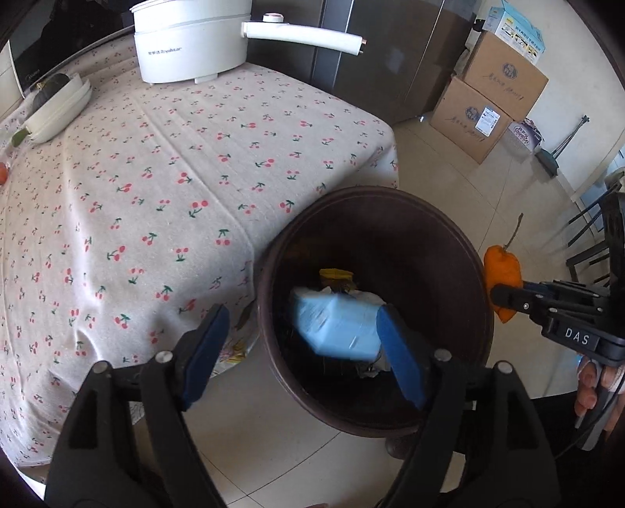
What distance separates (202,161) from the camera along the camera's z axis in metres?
0.20

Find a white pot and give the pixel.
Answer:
(191, 39)

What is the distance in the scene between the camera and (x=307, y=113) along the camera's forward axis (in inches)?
10.77

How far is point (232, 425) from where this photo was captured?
1.127ft

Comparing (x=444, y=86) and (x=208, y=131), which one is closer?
(x=208, y=131)

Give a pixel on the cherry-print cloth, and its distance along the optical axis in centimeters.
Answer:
(156,176), 19.0 centimeters

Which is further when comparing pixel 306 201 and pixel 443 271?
pixel 443 271

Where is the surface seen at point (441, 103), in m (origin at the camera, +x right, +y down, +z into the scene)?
(0.632, -0.648, 0.813)

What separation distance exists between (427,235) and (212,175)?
259 mm

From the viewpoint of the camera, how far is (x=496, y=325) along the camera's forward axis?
19.61 inches

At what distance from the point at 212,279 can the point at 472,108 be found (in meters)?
1.15

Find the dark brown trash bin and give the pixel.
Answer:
(461, 242)

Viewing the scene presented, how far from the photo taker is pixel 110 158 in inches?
7.81

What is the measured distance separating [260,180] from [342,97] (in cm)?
41.8

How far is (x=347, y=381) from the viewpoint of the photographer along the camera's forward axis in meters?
0.33

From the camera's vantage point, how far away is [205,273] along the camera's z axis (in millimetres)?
155

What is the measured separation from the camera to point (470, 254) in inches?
9.36

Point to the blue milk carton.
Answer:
[337, 326]

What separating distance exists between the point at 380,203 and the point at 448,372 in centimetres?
23.1

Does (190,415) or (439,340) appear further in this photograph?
(190,415)

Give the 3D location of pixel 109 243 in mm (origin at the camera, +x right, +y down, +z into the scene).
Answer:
(-155, -2, 148)
